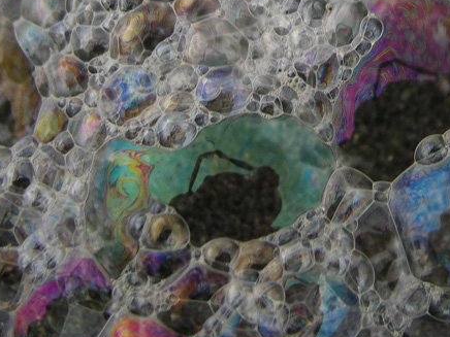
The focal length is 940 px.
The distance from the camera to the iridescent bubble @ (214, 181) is 3 in.
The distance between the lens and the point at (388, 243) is 4 in.
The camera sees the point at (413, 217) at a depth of 4 in.
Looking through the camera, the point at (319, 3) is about 4 in away.
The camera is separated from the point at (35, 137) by 4 in.
